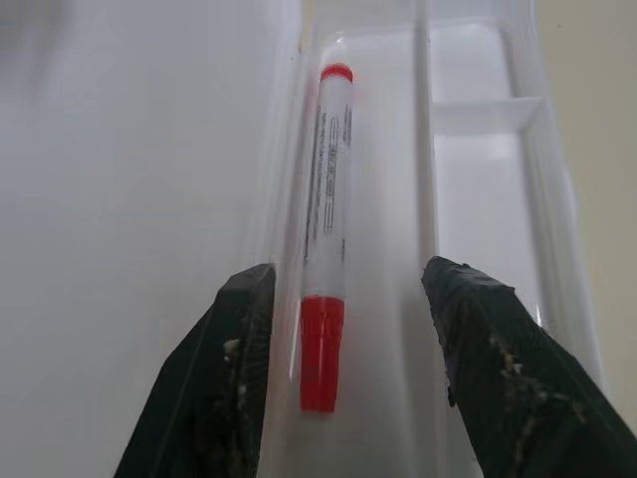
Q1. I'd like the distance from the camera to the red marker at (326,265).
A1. About 12.9 centimetres.

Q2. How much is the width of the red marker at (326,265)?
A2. About 1.3 centimetres.

